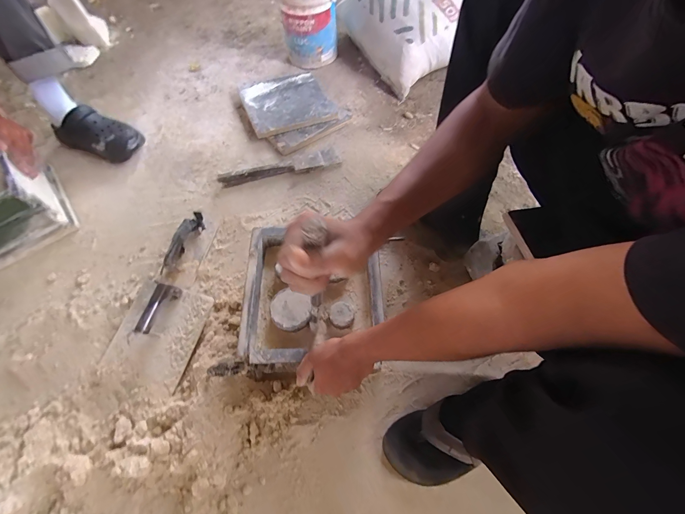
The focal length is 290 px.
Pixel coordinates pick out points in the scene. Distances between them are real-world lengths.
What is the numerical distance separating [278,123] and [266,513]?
0.87m

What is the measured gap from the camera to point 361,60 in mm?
1018

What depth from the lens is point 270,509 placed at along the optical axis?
46.7cm

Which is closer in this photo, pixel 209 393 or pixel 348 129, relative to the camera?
pixel 209 393

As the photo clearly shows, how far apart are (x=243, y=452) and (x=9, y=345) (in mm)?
516

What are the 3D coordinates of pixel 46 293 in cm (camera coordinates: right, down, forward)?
(-61.5, 7.7, 60.5)

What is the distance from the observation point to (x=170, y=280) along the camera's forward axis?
60.7 centimetres

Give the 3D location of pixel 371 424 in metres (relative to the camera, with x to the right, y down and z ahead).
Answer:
(0.053, 0.302, 0.523)

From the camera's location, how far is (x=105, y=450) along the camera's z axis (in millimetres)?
482

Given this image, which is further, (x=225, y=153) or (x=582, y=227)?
(x=225, y=153)

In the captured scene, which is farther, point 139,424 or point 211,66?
point 211,66

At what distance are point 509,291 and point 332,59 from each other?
1063mm

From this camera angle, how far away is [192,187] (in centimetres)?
75.4

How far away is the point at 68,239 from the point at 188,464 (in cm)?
56.3

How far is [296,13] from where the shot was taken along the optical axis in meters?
0.86

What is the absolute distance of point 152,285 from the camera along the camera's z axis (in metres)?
0.61

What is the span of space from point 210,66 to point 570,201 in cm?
113.5

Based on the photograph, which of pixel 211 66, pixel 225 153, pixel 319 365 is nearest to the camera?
pixel 319 365

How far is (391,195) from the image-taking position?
0.33 meters

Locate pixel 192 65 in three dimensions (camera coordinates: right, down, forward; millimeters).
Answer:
(-512, -654, 994)

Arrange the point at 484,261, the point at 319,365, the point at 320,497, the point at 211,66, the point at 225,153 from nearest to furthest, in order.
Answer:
the point at 319,365, the point at 320,497, the point at 484,261, the point at 225,153, the point at 211,66

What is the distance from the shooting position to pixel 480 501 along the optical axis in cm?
46.6
